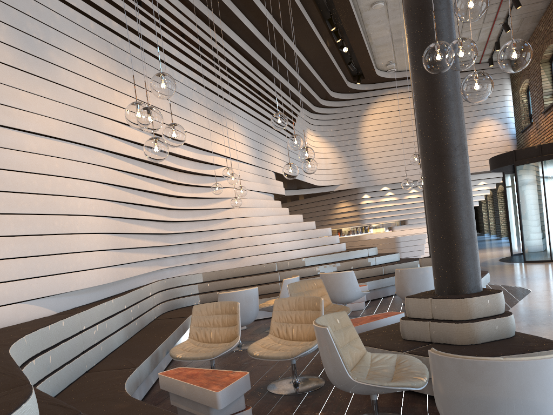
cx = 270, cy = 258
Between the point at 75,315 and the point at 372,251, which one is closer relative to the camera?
the point at 75,315

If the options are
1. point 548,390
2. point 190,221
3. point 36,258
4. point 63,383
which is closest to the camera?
point 548,390

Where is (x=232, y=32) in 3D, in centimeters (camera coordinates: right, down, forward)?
(-74, -434, 912)

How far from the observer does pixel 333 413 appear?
3558mm

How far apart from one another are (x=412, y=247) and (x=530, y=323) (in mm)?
10619

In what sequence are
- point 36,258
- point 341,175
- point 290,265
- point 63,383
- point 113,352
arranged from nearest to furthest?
point 63,383, point 36,258, point 113,352, point 290,265, point 341,175

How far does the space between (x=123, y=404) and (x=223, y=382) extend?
69 centimetres

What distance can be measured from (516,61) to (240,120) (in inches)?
283

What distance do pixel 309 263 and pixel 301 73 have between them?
600 centimetres

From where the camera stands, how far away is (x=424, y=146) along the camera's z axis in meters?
3.91

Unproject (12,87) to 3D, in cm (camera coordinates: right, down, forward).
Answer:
(-220, -146, 405)

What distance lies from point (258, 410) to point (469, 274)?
201 centimetres

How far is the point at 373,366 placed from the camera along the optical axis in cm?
334

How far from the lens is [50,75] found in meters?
4.46

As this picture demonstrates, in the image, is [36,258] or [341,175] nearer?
[36,258]

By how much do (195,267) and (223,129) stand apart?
2.46 metres

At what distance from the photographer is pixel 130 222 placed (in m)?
5.84

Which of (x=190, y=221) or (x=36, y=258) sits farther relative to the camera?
(x=190, y=221)

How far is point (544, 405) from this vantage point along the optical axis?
1.87 metres

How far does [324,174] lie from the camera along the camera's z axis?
1572cm

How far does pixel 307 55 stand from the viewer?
11.9m

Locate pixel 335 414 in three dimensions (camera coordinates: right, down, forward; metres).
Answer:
(0.48, 1.15, 3.52)

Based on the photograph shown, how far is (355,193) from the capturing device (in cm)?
1625
